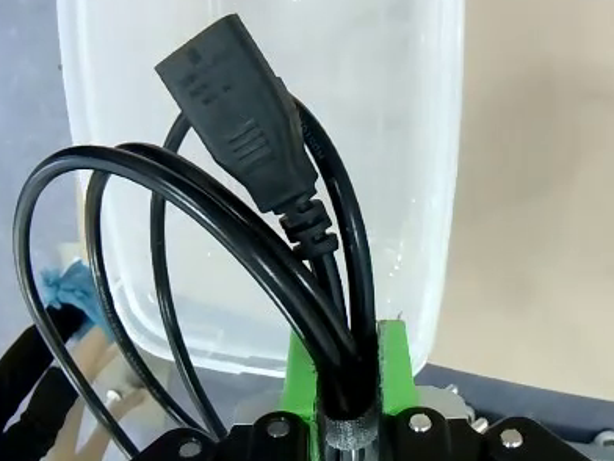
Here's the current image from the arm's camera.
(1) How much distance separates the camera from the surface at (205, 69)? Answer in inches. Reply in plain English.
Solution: It's roughly 4.6 inches from the lens.
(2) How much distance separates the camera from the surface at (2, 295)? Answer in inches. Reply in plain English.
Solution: It's roughly 77.0 inches from the lens.
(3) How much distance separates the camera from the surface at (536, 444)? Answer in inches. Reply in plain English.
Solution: It's roughly 3.9 inches from the lens.
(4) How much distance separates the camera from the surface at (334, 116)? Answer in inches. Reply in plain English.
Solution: It's roughly 15.0 inches from the lens.
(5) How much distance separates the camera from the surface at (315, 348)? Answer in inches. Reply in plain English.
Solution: It's roughly 5.2 inches from the lens.
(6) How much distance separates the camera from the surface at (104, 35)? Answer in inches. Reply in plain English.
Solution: It's roughly 12.1 inches from the lens.
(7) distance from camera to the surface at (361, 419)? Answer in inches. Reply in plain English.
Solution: 5.4 inches from the camera.
